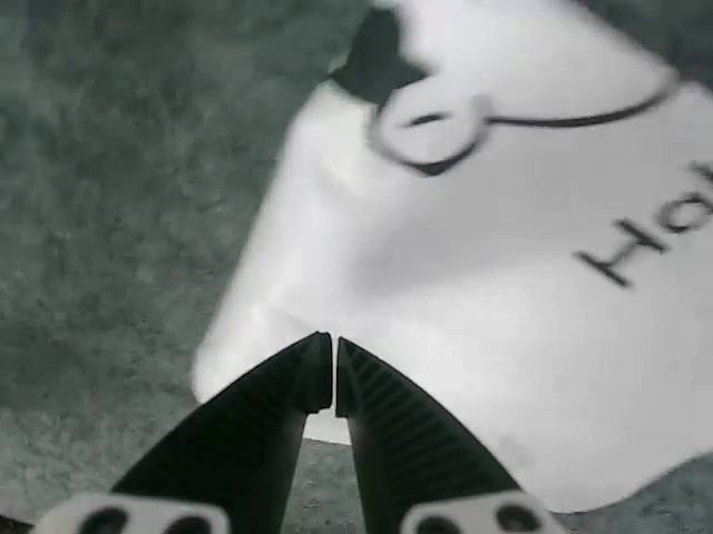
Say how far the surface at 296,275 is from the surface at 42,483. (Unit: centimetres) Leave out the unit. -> 17.0
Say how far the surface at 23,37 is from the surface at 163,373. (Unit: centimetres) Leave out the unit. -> 12.1
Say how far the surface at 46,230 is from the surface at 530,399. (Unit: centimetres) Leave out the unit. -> 18.4
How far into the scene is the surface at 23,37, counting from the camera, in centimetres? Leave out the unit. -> 13.7
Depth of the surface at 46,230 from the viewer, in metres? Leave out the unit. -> 0.166
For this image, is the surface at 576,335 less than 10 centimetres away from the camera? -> No
